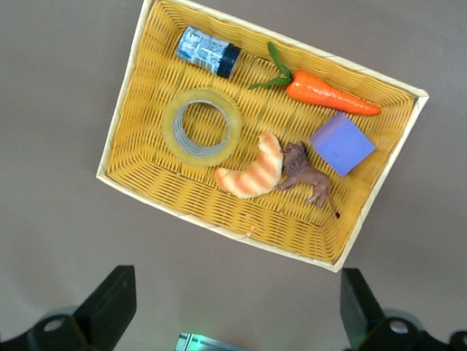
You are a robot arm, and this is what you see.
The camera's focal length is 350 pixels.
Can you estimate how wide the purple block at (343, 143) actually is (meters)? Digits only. 0.074
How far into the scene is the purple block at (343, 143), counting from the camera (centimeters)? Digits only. 47.6
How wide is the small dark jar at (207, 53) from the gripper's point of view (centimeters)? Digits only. 4.5
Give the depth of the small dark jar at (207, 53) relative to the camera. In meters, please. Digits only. 0.465
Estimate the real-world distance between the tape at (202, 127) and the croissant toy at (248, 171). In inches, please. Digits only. 3.9
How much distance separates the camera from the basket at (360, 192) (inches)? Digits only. 19.9
